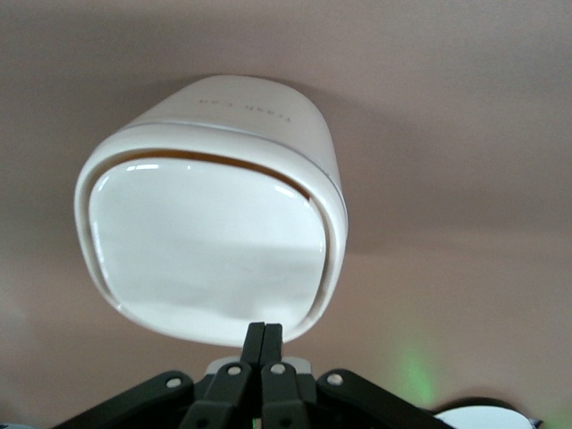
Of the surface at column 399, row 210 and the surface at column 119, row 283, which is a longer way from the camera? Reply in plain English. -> The surface at column 399, row 210 is deeper.
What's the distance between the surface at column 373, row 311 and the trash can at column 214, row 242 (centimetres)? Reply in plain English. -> My estimate is 26.9 cm.
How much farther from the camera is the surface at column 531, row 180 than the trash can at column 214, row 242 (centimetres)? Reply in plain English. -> About 12.1 cm.
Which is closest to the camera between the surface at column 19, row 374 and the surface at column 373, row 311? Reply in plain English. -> Pretty sure it's the surface at column 373, row 311.
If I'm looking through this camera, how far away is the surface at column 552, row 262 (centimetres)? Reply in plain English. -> Roughly 31.7 cm from the viewpoint.
